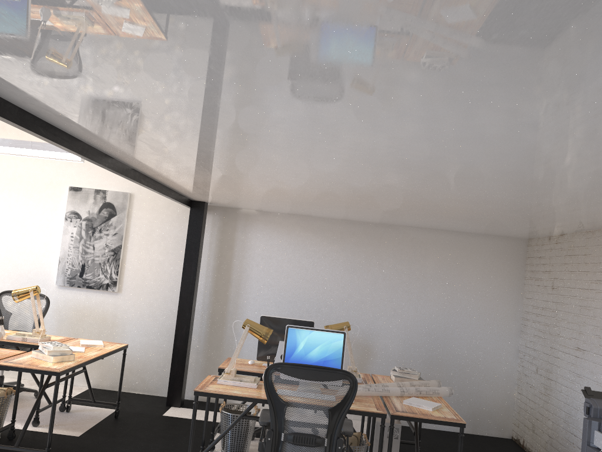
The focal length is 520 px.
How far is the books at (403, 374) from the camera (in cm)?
486.4
